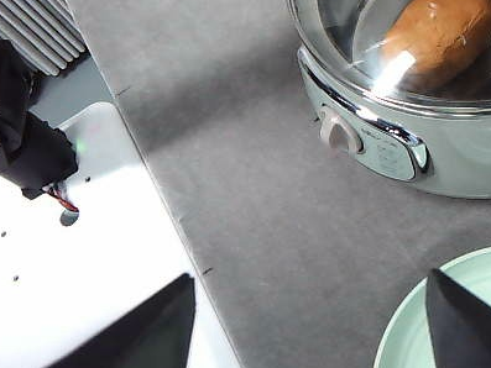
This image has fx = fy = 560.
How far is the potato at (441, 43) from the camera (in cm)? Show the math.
Physical span: about 6.0 cm
Opposite edges: (405, 7), (466, 68)
Span in the image = sqrt((466 - 405)^2 + (68 - 7)^2) = 86 px
Distance from the camera = focal length * physical span / span in the image = 560 * 6.0 / 86 = 39.1 cm
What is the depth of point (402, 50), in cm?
38.0
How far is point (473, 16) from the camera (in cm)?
37.2
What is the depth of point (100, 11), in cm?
63.2
